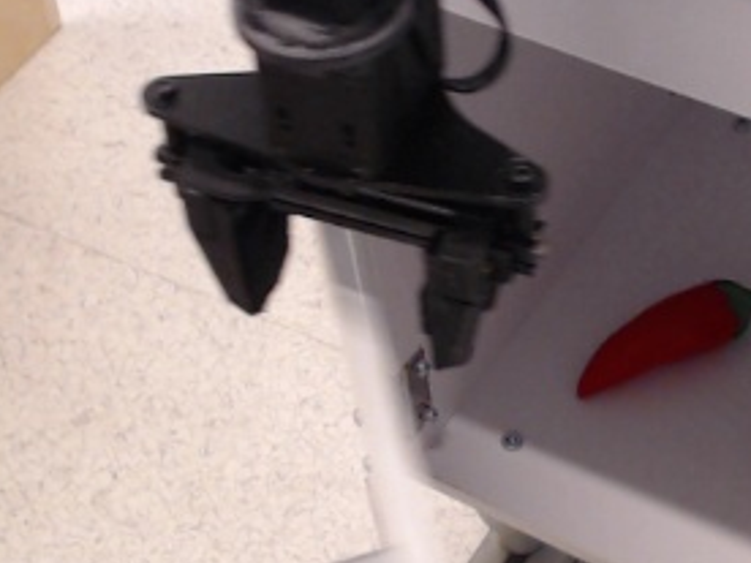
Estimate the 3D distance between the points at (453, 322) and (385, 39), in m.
0.089
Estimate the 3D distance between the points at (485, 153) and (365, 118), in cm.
3.5
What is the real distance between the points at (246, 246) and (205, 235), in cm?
1.2
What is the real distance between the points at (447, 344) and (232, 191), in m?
0.067
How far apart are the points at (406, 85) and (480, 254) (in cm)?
4.4
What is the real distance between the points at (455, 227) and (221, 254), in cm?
6.8
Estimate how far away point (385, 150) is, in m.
0.389
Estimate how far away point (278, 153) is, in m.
0.393
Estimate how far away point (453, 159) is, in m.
0.395
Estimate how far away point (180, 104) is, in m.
0.405
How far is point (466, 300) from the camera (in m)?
0.408
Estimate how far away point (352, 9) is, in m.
0.350
